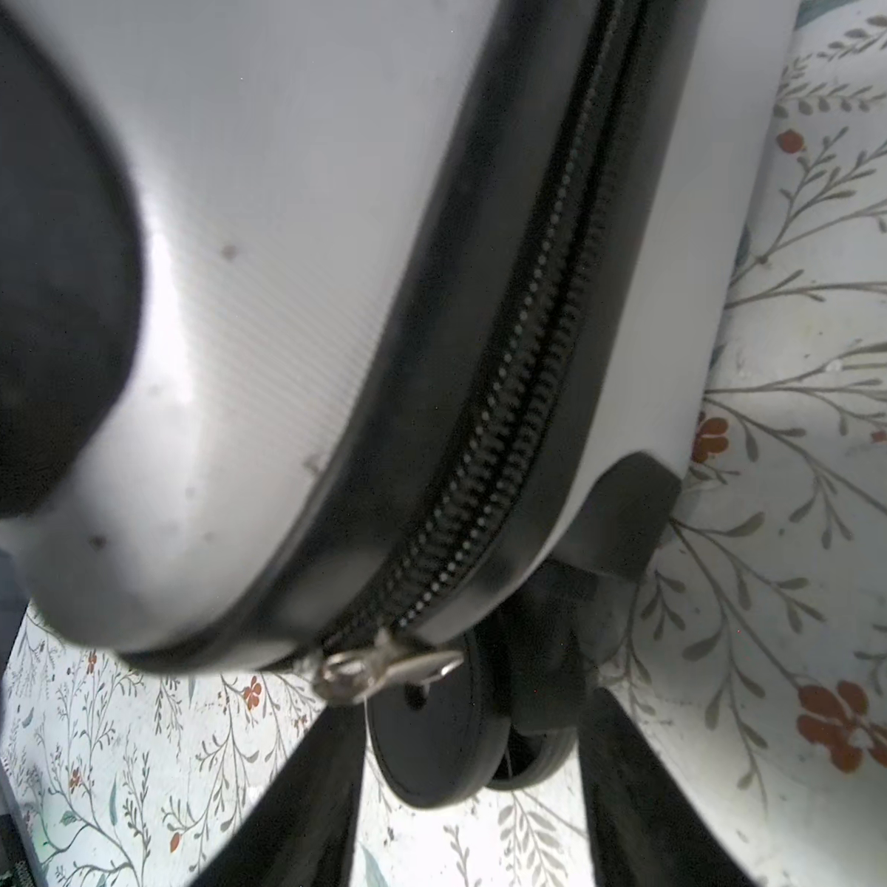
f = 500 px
(1) The closed zipper at (x=527, y=400) relative to the end effector axis, up/down, as seen from the wrist camera?
A) down: 6.2 centimeters
B) up: 6.2 centimeters
Solution: B) up: 6.2 centimeters
(2) Lateral shift needed to align the end effector with the closed zipper at (x=527, y=400)?
Solution: Right: 0.8 centimeters.
